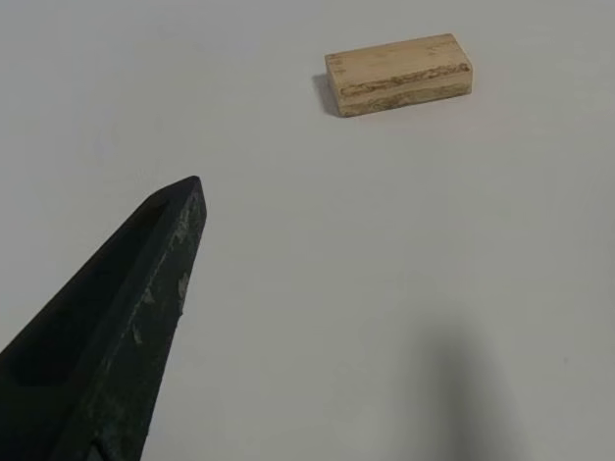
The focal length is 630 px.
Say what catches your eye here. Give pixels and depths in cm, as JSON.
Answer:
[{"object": "wooden block", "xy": [397, 73], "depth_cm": 31.6}]

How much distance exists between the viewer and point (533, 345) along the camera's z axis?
232 mm

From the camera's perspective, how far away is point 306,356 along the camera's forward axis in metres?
0.244

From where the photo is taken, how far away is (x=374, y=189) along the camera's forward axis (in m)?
0.294

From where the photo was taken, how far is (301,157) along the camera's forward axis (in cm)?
31.4

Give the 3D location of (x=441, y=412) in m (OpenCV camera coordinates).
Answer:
(0.048, 0.064, 0.222)

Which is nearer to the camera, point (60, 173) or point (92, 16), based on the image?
point (60, 173)

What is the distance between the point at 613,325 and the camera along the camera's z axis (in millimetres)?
231

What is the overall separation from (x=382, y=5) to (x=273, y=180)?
0.162 m

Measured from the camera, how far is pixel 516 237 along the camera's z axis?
0.264m

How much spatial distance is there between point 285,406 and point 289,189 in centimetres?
10.7

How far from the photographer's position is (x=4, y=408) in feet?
0.301

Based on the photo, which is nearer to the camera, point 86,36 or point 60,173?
point 60,173

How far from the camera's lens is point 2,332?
0.892 feet

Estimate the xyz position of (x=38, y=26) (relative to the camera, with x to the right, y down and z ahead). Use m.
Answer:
(-0.172, -0.132, 0.423)

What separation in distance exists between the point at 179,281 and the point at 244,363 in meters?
0.119

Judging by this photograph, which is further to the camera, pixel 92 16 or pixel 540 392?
pixel 92 16

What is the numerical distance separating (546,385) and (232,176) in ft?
0.566
